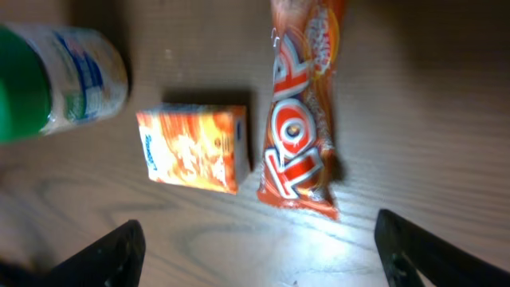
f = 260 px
The arm's lateral step to align the jaws with the jar at 48,80 is 4.7 in left.
The up/down move of the end effector in its own frame that lines it up with the jar at 48,80 is 1.7 in up.
For the fingertips to be even with the jar at 48,80, the arm must advance 3.1 in.
To bring the jaws onto the candy bar at 299,135 vertically in the wrist view, the gripper should travel 0.7 in up.
Horizontally, the candy bar at 299,135 is offset from the gripper to the right.
